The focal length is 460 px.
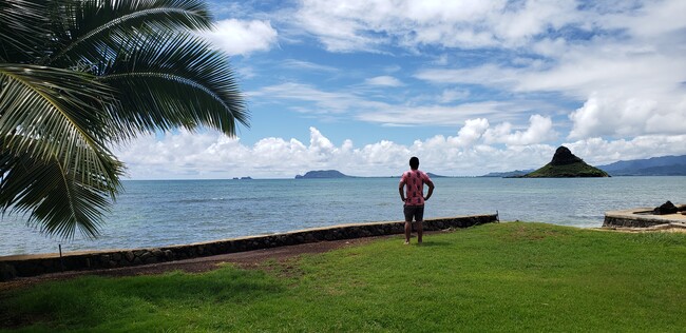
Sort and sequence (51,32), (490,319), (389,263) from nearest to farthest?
(490,319)
(51,32)
(389,263)

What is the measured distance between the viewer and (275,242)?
45.1 feet

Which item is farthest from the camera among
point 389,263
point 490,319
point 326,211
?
point 326,211

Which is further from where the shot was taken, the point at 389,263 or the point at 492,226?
the point at 492,226

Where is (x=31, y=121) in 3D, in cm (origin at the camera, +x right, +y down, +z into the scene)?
(-257, -37, 379)

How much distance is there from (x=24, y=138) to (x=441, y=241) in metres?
9.55

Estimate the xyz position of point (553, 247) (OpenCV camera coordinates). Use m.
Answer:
(4.77, 1.83, 10.44)

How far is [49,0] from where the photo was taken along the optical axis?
262 inches

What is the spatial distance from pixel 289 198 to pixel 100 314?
5944 centimetres

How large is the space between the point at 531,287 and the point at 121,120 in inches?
268

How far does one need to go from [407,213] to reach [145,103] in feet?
20.8

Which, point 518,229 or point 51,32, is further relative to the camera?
point 518,229

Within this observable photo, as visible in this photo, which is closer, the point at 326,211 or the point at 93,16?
the point at 93,16

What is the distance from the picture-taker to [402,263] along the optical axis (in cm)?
879

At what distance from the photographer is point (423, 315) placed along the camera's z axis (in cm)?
561

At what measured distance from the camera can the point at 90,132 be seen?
4.77 metres

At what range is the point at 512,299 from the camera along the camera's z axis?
6121mm

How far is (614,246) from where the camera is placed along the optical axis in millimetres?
10344

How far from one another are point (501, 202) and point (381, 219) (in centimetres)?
2310

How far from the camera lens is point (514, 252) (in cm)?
998

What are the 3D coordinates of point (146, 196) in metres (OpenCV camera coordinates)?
(-32.33, 4.94, 75.62)

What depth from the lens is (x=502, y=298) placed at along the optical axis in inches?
243

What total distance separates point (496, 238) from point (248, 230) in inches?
708
